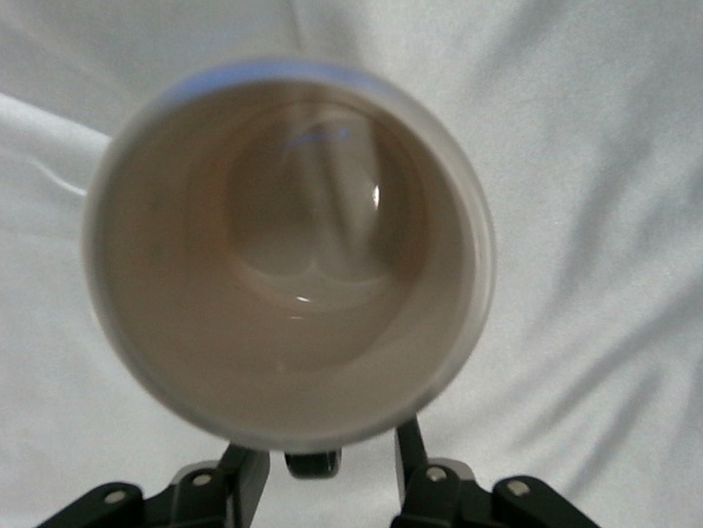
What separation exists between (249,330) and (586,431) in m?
0.162

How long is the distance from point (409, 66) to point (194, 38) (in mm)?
83

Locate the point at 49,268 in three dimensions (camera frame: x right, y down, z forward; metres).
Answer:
(-0.127, 0.002, 0.193)

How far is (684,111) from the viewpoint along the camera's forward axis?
0.181 meters

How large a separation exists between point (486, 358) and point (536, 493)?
9.8cm

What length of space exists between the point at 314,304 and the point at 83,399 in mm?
117

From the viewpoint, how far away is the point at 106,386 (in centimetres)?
20.2

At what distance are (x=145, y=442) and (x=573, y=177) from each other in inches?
8.62

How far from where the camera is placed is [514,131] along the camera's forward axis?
0.597 ft

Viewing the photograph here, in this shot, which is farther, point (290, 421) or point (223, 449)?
point (223, 449)

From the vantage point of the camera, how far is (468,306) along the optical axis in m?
0.183

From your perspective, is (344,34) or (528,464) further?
(528,464)

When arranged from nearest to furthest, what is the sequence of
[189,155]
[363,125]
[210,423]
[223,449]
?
[210,423]
[189,155]
[363,125]
[223,449]

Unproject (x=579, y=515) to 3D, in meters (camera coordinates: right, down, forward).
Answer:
(0.049, 0.054, 0.096)

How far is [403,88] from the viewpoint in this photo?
0.177 metres

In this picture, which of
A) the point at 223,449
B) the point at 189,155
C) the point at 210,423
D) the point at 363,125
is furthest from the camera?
the point at 223,449

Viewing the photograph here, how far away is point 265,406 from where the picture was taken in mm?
119

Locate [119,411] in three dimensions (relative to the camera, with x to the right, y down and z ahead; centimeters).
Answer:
(-10.3, 6.6, 20.4)

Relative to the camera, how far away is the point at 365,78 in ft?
0.579

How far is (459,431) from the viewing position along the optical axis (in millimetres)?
206

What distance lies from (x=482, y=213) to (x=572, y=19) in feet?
0.268

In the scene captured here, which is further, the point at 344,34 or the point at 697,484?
the point at 697,484

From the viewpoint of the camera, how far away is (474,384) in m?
0.202
